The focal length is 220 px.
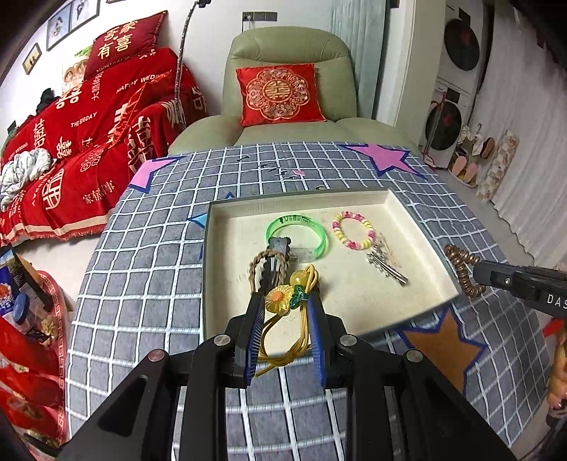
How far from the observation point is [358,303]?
0.230 meters

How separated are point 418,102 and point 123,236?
4.913 feet

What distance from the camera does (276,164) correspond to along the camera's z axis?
1.392 ft

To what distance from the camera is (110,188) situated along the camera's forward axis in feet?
2.613

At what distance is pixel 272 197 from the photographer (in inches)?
12.05

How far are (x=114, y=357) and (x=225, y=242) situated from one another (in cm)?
21.0

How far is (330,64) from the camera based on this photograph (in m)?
0.936

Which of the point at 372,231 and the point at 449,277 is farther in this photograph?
the point at 372,231

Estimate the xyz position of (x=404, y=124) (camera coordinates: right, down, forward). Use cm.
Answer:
(72.7, -72.5, 105.1)

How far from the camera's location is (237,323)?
92mm

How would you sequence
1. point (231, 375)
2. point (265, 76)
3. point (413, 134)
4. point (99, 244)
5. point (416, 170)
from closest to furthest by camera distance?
point (231, 375)
point (99, 244)
point (416, 170)
point (265, 76)
point (413, 134)

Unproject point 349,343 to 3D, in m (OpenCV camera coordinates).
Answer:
(0.024, 0.039, 0.076)

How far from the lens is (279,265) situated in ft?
0.777

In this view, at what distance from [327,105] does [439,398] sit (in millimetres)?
1254

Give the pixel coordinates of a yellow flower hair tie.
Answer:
[286,301]

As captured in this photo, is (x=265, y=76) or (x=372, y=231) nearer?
(x=372, y=231)

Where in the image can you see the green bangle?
(297, 233)

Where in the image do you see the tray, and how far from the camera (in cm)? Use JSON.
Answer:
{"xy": [417, 294], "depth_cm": 23.6}

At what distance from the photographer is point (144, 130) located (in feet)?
2.215

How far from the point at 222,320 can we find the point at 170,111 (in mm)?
955
